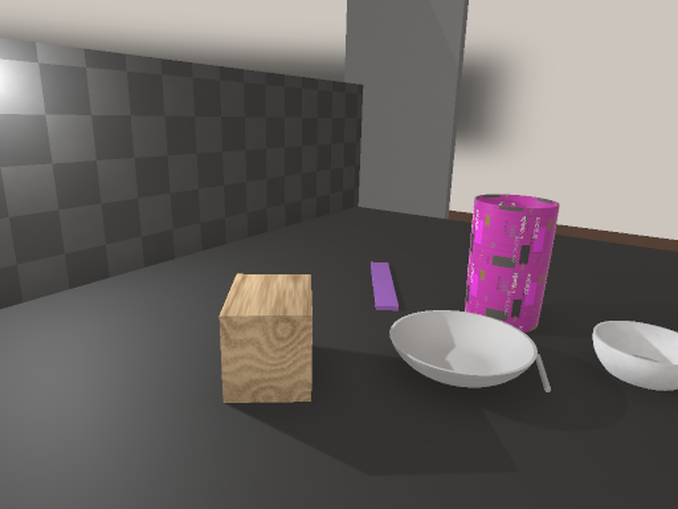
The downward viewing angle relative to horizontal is 16 degrees.
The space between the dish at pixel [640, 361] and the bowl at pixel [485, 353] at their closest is 2.6 in.
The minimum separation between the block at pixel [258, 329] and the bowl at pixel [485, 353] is 3.0 in.
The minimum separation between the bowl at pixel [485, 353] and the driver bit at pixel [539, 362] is 0.9 in.
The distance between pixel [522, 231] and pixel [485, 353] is 5.5 in.
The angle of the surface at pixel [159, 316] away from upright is 90 degrees.
